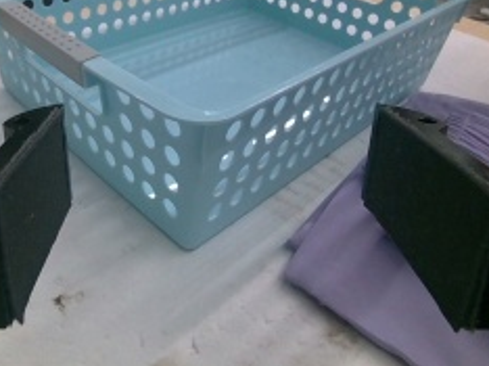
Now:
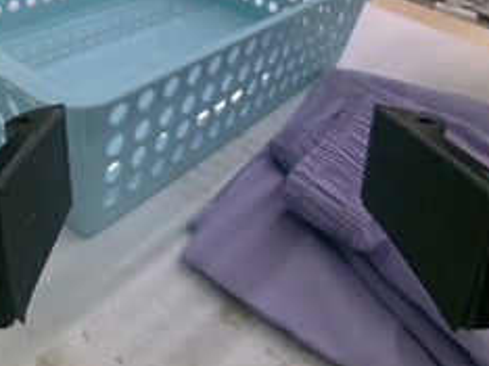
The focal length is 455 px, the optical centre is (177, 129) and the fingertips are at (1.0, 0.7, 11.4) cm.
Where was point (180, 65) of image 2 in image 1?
[291, 85]
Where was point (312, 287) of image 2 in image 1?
[421, 313]
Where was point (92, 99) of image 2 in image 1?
[216, 115]
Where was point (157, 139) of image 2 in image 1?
[261, 156]
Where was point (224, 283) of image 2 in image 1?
[329, 303]
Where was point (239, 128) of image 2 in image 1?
[328, 149]
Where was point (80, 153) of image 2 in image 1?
[197, 168]
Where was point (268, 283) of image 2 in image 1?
[375, 306]
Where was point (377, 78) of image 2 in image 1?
[467, 102]
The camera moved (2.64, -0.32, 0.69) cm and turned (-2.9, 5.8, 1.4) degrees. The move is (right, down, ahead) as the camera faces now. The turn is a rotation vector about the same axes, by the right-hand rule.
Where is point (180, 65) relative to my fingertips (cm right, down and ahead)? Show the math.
Match in image 1: (291, 85)
Lens distortion: small
Corrected for the turn = (291, 85) rotated by (2.9, -5.8, -1.4) degrees = (242, 61)
Disparity in x = 242 - 180 = 62 px
Pixels from centre = 242 - 177 = 65 px
Depth = (focal length × move right - pixels from centre × move ahead) / disparity = (455 × 2.64 - 65 × 0.69) / 62 = (1201.2 - 44.85) / 62 = 1156.35 / 62 = 18.7 cm
Right of the camera = (x - centre x) × depth / focal length = (180 - 177) × 18.7 / 455 = 0.1 cm
Down from the camera = (y - centre y) × depth / focal length = (65 - 129) × 18.7 / 455 = -2.6 cm
Offset = (right, down, depth) - fingertips = (0.1, -2.6, 18.7) - (1.0, 0.7, 11.4) = (-0.9, -3.3, 7.3) cm
Between the fingers? no
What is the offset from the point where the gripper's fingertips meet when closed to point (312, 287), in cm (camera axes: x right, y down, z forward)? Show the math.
Match in image 1: (421, 313)
Lens distortion: small
Corrected for the turn = (421, 313) rotated by (2.9, -5.8, -1.4) degrees = (365, 274)
Disparity in x = 365 - 312 = 53 px
Pixels from centre = 365 - 177 = 188 px
Depth = (focal length × move right - pixels from centre × move ahead) / disparity = (455 × 2.64 - 188 × 0.69) / 53 = (1201.2 - 129.72) / 53 = 1071.48 / 53 = 20.2 cm
Right of the camera = (x - centre x) × depth / focal length = (312 - 177) × 20.2 / 455 = 6.0 cm
Down from the camera = (y - centre y) × depth / focal length = (287 - 129) × 20.2 / 455 = 7.0 cm
Offset = (right, down, depth) - fingertips = (6.0, 7.0, 20.2) - (1.0, 0.7, 11.4) = (5.0, 6.3, 8.8) cm
Between the fingers? no
